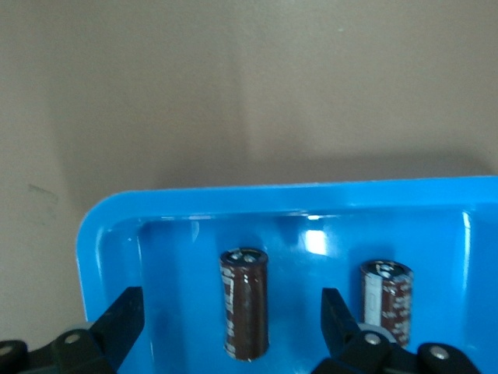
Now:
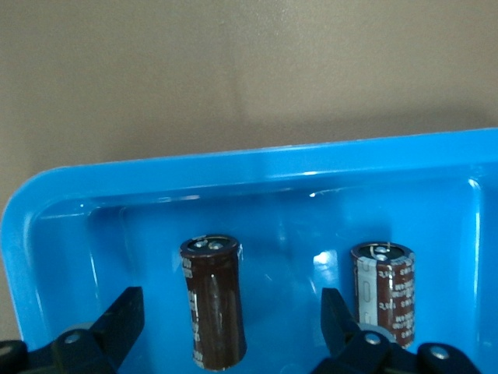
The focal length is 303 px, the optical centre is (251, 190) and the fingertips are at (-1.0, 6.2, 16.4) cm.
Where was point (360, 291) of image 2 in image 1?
[367, 301]
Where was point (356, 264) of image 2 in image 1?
[364, 279]
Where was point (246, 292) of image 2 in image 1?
[272, 298]
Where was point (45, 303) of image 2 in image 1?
[108, 297]
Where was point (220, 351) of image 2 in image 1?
[248, 345]
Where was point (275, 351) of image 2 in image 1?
[291, 347]
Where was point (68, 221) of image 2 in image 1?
[127, 233]
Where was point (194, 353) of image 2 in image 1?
[227, 346]
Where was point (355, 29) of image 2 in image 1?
[373, 84]
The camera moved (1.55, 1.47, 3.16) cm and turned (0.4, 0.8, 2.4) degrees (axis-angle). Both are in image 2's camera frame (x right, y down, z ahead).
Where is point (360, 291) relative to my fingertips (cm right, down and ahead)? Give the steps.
Match in image 1: (367, 301)
Lens distortion: small
Corrected for the turn = (367, 301) rotated by (-0.4, -0.8, -2.4) degrees = (367, 298)
Parallax in x = 367 - 360 = 7 px, too small to triangulate
Estimated depth ≈ 14.6 cm
Right of the camera = (x - centre x) · depth / focal length = (360 - 251) · 14.6 / 303 = 5.3 cm
Down from the camera = (y - centre y) · depth / focal length = (291 - 190) · 14.6 / 303 = 4.9 cm
Offset = (right, down, depth) - fingertips = (5.3, 4.9, 14.6) - (-1.0, 6.2, 16.4) = (6.3, -1.3, -1.8) cm
Between the fingers? no
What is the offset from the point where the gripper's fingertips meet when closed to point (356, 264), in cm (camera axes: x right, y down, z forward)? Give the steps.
Match in image 1: (364, 279)
Lens distortion: small
Corrected for the turn = (364, 279) rotated by (-0.4, -0.8, -2.4) degrees = (363, 276)
Parallax in y = 276 - 264 = 12 px
Pixels from centre = 276 - 190 = 86 px
Depth = (focal length · move down - pixels from centre · move ahead) / parallax = (303 · 1.47 - 86 · 3.16) / 12 = (445.41 - 271.76) / 12 = 173.65 / 12 = 14.5 cm
Right of the camera = (x - centre x) · depth / focal length = (356 - 251) · 14.5 / 303 = 5.0 cm
Down from the camera = (y - centre y) · depth / focal length = (264 - 190) · 14.5 / 303 = 3.5 cm
Offset = (right, down, depth) - fingertips = (5.0, 3.5, 14.5) - (-1.0, 6.2, 16.4) = (6.0, -2.7, -1.9) cm
Between the fingers? no
